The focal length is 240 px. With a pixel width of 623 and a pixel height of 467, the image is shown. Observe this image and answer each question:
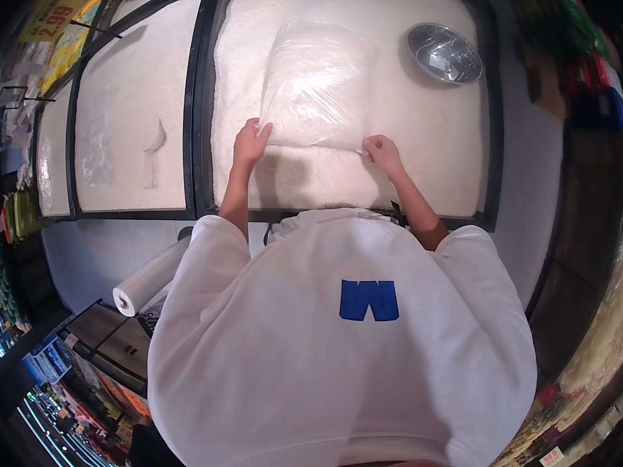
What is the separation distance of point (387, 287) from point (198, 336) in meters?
0.175

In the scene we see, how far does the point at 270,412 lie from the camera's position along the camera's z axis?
0.400 feet

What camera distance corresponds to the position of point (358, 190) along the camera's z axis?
594mm

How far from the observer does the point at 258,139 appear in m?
0.453

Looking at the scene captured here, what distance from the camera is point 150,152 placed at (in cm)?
56.8

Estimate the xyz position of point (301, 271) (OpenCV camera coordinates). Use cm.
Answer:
(-1.0, 3.8, 23.6)

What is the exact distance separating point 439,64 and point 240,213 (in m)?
0.619

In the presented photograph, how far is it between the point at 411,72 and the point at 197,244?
617mm

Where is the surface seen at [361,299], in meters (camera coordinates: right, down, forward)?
(0.044, 0.059, 0.206)

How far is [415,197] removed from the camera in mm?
419

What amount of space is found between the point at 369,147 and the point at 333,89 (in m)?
0.153

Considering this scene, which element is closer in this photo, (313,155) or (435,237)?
(435,237)

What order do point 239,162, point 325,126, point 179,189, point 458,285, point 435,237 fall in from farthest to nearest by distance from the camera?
point 179,189 → point 325,126 → point 239,162 → point 435,237 → point 458,285

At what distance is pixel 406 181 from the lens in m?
0.439

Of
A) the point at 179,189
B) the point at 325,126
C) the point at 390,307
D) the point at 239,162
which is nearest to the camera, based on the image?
the point at 390,307

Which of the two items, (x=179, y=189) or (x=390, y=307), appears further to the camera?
(x=179, y=189)

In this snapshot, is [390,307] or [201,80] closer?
[390,307]

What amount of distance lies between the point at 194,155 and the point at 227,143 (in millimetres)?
90

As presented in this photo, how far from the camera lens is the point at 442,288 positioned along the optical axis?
21.7 cm

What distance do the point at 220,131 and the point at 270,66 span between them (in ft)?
0.677

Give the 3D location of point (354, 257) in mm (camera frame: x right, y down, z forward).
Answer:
(49, 27, 268)

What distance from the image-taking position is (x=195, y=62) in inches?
17.76

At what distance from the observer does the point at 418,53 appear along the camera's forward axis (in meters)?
0.450
